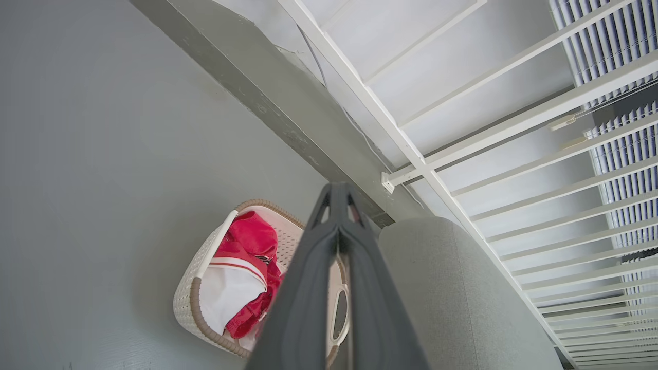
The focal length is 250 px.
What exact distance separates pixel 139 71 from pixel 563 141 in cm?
136.1

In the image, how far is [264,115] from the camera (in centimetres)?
71.7

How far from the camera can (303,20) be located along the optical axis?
653 mm

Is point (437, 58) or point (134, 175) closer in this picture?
point (134, 175)

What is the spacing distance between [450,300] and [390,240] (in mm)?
228

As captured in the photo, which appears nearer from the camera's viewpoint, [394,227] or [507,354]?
[507,354]

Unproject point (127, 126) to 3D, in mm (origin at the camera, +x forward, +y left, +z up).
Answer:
(456, 374, 94)

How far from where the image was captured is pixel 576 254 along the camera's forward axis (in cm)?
109.9

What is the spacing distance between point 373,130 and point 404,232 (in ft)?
1.751

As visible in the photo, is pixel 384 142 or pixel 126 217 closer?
pixel 126 217

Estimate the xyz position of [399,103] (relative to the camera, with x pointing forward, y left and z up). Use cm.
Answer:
(103.7, -29.5, 30.8)

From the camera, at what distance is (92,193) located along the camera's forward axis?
1.244ft

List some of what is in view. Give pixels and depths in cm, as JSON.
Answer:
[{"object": "basket", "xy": [187, 301], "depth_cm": 32.4}]

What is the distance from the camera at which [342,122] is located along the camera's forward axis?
0.969 metres

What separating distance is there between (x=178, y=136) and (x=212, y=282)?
1.037 feet

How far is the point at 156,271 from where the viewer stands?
0.405 meters

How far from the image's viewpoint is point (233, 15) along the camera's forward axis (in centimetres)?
71.7

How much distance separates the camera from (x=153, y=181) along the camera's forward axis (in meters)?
0.454
